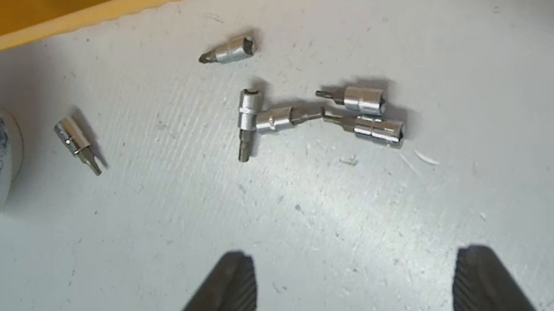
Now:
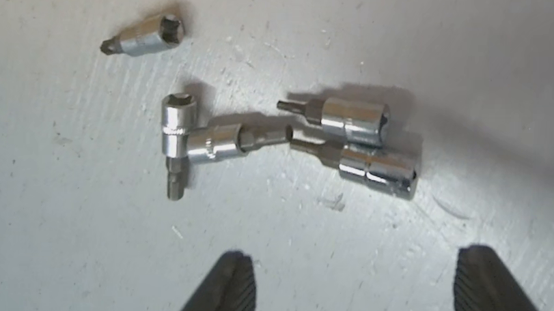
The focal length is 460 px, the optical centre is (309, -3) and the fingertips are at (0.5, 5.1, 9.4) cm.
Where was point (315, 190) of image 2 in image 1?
[339, 150]
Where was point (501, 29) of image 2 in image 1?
[451, 41]
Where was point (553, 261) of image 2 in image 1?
[488, 190]
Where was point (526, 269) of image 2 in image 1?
[472, 198]
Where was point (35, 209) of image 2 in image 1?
[136, 179]
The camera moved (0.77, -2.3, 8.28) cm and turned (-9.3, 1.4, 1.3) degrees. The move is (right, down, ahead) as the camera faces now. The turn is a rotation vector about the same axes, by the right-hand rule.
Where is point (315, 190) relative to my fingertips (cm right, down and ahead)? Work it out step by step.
Match in image 1: (339, 150)
Lens distortion: small
With the camera's turn undone = (339, 150) rotated by (9.3, -1.4, -1.3) degrees = (329, 70)
Shift in y = 70 − 190 = -120 px
Pixels from centre = 70 − (-3) = 73 px
Depth = (focal length × move down − pixels from centre × move ahead) / shift = (460 × (-2.3) − 73 × 8.28) / (-120) = (-1058 − 604.44) / (-120) = -1662.44 / (-120) = 13.9 cm
Right of the camera ≈ 0.2 cm
Down from the camera ≈ 5.4 cm
From the fingertips = (right, down, depth) − fingertips = (0.2, 5.4, 13.9) − (0.5, 5.1, 9.4) = (-0.3, 0.3, 4.5) cm
Between the fingers? no
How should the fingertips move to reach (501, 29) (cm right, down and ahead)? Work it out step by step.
Match in image 1: (451, 41)
Lens distortion: small
With the camera's turn undone = (451, 41) rotated by (9.3, -1.4, -1.3) degrees = (439, -37)
Shift in y = -37 − 29 = -66 px
Pixels from centre = -37 − (-3) = -34 px
Depth = (focal length × move down − pixels from centre × move ahead) / shift = (460 × (-2.3) − (-34) × 8.28) / (-66) = (-1058 − (-281.52)) / (-66) = -776.48 / (-66) = 11.8 cm
Right of the camera = (x − centre x) × depth / focal length = (501 − 309) × 11.8 / 460 = 4.9 cm
Down from the camera = (y − centre y) × depth / focal length = (29 − (-3)) × 11.8 / 460 = 0.8 cm
From the fingertips = (right, down, depth) − fingertips = (4.9, 0.8, 11.8) − (0.5, 5.1, 9.4) = (4.4, -4.3, 2.4) cm
Between the fingers? no
